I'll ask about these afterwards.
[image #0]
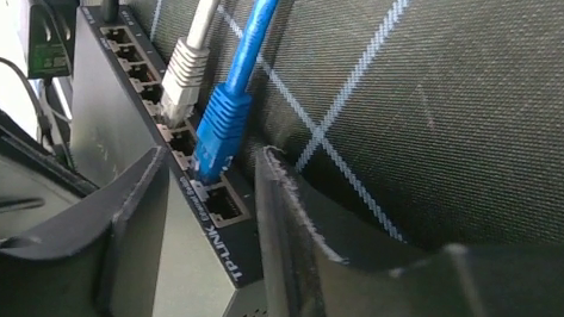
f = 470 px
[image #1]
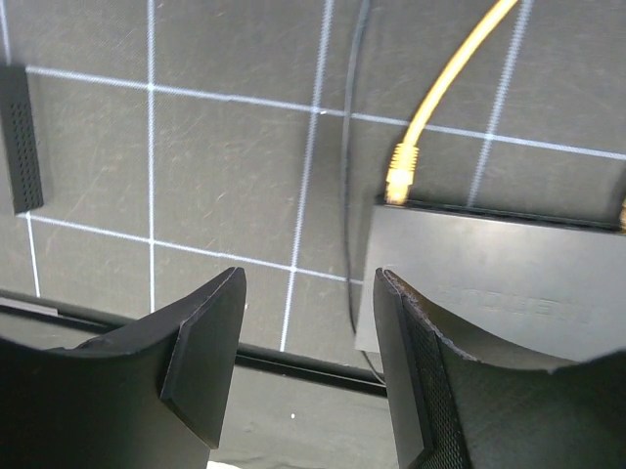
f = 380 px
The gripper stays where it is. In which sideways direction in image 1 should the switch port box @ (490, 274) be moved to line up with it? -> left
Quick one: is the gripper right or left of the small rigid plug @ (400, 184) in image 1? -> left
